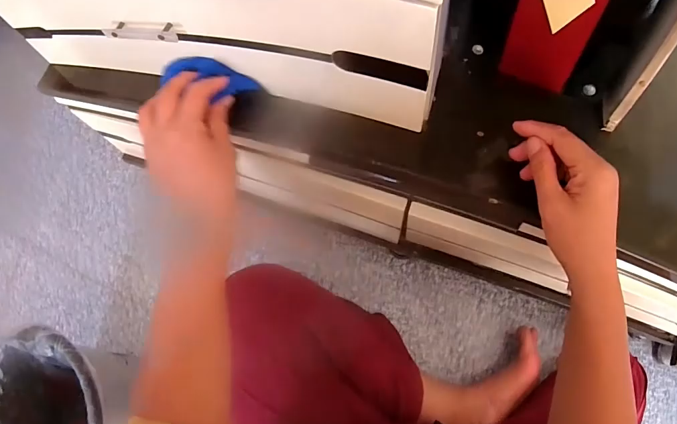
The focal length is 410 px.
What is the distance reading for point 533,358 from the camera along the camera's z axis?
59.0 centimetres

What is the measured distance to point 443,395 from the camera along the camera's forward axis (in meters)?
0.596

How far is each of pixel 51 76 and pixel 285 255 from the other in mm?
508

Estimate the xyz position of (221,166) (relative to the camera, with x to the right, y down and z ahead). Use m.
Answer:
(-0.103, -0.040, 0.353)

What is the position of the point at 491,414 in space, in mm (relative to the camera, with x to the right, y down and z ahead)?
(252, 308, 561)

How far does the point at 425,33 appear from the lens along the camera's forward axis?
258mm

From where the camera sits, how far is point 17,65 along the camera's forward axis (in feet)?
3.401

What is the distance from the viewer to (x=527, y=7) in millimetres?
291

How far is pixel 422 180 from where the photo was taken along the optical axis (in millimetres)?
417

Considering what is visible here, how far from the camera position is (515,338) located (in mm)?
657

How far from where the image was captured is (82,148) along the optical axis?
2.867ft

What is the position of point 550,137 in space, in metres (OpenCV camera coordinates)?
(0.178, -0.062, 0.307)

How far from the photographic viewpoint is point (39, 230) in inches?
31.85

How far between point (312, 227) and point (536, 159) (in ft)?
1.581
